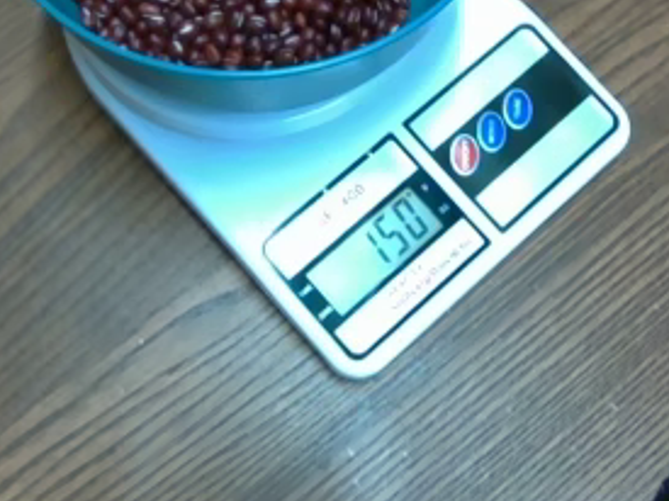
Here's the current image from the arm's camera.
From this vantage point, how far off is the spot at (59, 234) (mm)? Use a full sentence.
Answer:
By my estimate, the spot at (59, 234) is 305 mm from the camera.
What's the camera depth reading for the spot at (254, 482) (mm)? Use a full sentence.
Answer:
From where the picture was taken, the spot at (254, 482) is about 284 mm away.
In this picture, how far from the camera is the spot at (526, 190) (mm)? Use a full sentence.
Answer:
In camera coordinates, the spot at (526, 190) has a depth of 303 mm.
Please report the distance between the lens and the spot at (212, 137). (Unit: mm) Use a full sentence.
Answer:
The spot at (212, 137) has a depth from the camera of 284 mm.
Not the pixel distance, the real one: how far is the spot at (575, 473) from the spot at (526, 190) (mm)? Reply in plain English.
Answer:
Straight-line distance, the spot at (575, 473) to the spot at (526, 190): 104 mm.
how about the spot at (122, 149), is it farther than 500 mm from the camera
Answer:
no
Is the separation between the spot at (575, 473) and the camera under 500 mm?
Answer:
yes
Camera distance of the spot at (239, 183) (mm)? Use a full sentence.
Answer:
In this image, the depth of the spot at (239, 183) is roughly 291 mm.
